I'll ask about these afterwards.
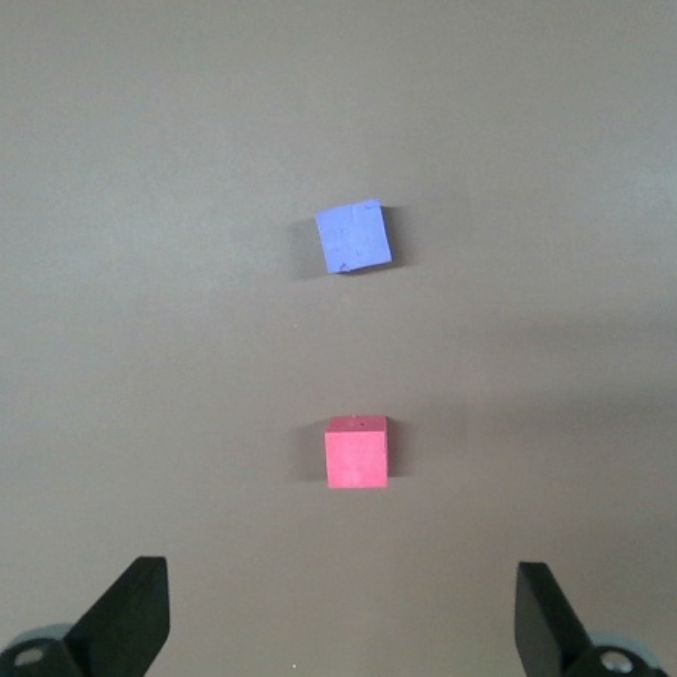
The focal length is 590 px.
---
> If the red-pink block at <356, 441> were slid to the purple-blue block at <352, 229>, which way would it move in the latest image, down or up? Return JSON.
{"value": "up"}
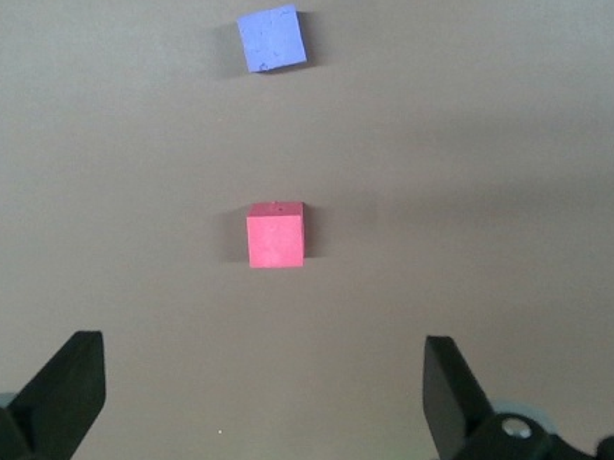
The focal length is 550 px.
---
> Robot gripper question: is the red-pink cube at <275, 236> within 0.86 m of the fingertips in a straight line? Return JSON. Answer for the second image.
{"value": true}
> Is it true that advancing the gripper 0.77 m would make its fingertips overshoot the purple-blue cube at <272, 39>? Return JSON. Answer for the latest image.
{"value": true}
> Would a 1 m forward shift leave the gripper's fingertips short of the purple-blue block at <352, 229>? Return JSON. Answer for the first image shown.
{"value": false}
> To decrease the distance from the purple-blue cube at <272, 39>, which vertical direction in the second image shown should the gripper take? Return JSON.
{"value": "up"}
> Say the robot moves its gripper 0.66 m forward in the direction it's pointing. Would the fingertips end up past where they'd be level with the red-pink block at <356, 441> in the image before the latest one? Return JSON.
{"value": true}
